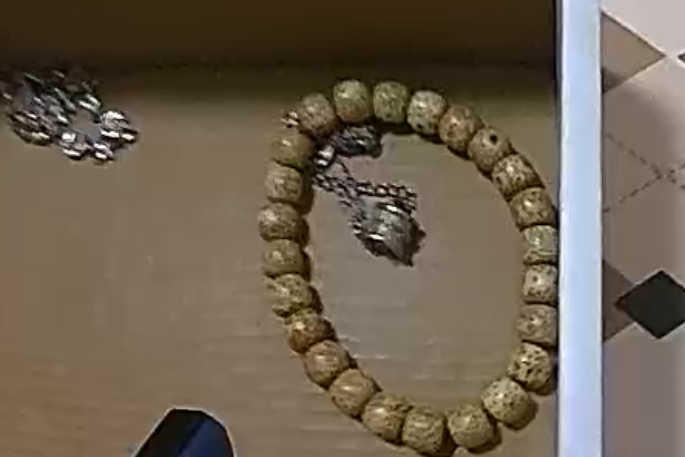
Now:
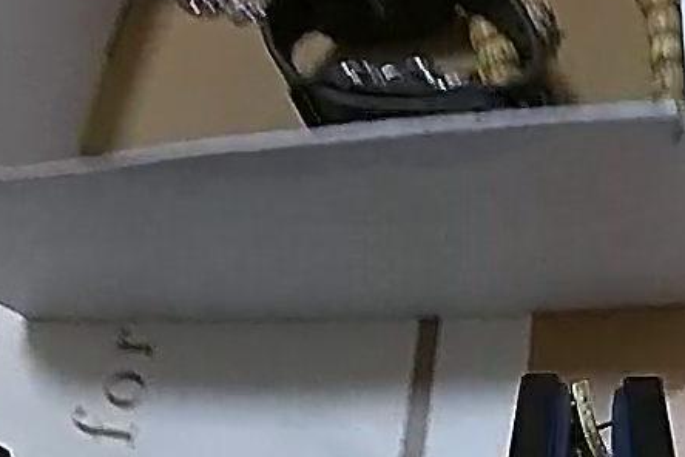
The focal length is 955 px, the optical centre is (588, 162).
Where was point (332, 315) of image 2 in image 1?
out of view
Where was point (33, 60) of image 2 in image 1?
out of view
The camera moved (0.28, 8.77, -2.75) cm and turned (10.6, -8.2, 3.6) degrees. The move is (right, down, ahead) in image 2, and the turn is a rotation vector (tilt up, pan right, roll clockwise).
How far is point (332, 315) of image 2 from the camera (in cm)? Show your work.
Same point in image 1: out of view, so can't triangulate
Depth ≈ 20.2 cm
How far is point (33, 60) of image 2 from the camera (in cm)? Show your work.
Same point in image 1: out of view, so can't triangulate
Depth ≈ 22.3 cm
